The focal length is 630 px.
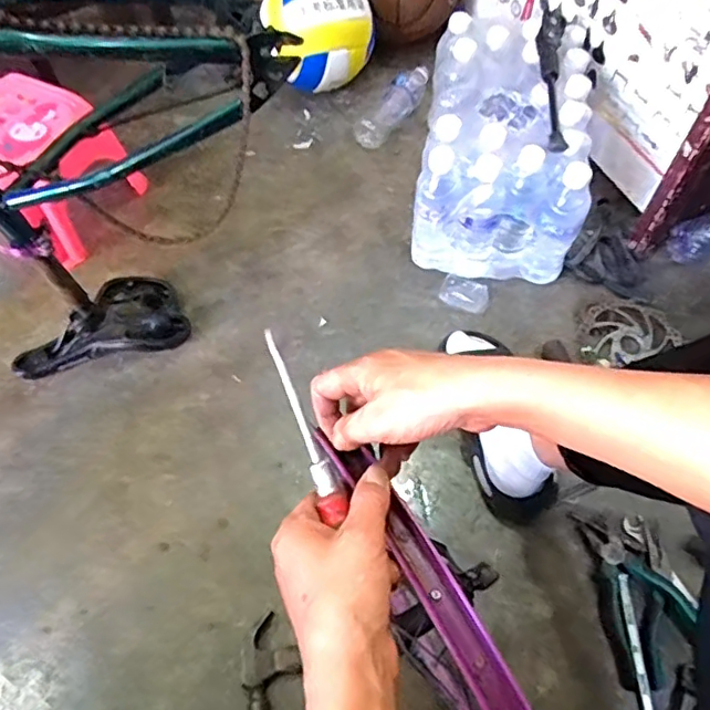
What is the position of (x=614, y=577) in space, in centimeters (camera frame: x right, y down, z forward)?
(32.0, 27.5, 77.9)

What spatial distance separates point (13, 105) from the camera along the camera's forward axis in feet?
3.16

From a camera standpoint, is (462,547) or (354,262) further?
(354,262)

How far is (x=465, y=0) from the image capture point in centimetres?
125.5

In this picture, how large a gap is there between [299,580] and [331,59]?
3.276ft

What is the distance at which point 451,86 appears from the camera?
963 mm

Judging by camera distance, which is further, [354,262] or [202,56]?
[354,262]

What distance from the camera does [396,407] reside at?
405 mm

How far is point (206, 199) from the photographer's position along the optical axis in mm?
1073

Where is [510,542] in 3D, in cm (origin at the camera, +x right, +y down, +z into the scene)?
(20.1, 24.2, 81.7)

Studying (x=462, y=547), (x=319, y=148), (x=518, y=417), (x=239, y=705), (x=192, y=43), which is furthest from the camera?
(x=319, y=148)

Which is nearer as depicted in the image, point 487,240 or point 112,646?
point 112,646

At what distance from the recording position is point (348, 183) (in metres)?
1.13

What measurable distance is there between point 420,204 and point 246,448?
1.405 ft

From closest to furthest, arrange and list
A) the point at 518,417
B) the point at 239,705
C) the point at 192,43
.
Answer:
1. the point at 518,417
2. the point at 192,43
3. the point at 239,705

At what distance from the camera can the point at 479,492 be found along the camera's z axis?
2.787 feet

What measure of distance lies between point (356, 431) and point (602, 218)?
2.744 ft

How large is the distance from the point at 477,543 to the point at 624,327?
1.320ft

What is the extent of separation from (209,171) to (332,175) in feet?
0.72

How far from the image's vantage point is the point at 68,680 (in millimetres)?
746

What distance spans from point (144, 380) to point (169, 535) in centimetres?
23.5

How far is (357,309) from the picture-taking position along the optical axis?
0.99 m

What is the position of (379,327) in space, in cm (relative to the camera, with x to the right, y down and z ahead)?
(3.9, -4.2, 98.0)
